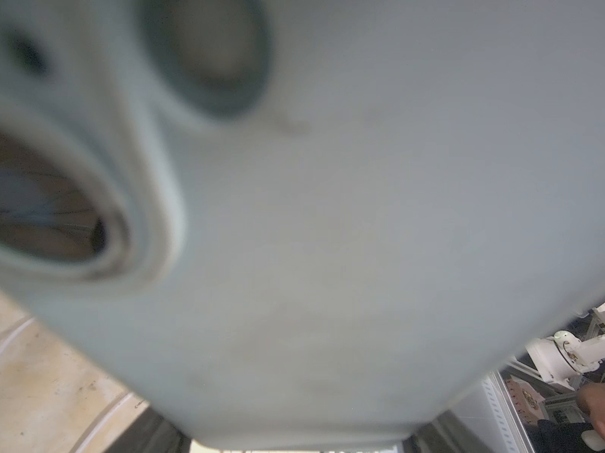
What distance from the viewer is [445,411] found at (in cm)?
7.9

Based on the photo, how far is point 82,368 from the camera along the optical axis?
221mm

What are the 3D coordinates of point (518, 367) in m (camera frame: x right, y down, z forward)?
(0.594, 0.366, 0.723)

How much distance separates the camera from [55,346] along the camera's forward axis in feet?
0.718

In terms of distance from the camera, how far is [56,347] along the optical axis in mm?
219

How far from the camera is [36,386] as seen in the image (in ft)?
0.650

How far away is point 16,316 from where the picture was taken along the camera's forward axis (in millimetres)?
215

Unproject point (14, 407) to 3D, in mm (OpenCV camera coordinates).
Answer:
(-234, 137, 185)

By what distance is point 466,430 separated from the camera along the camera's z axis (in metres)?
0.073

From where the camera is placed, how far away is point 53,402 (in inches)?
7.82

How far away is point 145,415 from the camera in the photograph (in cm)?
7.0
